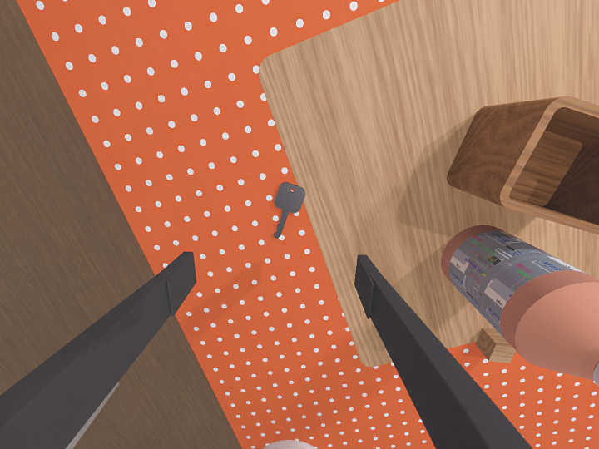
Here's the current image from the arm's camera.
<question>How far does the hand have to reach forward to get level with the key in cm?</question>
<answer>10 cm</answer>
<question>how far do my fingers have to go to hit the bottle, each way
(in cm)</question>
<answer>15 cm right, 2 cm down and 0 cm forward</answer>
<question>Is the gripper going to be short of the bin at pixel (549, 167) even after moving 20 cm in the direction it points?</question>
<answer>no</answer>
<question>fingertips to the block under 10 cm?</question>
<answer>no</answer>
<question>Tell me whether the jaws would still fall short of the spot at pixel (208, 157) once pushed 7 cm along their axis.</question>
<answer>yes</answer>
<question>Which of the spot at pixel (433, 247) and the spot at pixel (193, 137) is closer to the fingertips of the robot arm?</question>
<answer>the spot at pixel (193, 137)</answer>
<question>What's the left-right and up-down distance between where the gripper is pointing and the bin in cm?</question>
<answer>22 cm right and 4 cm up</answer>
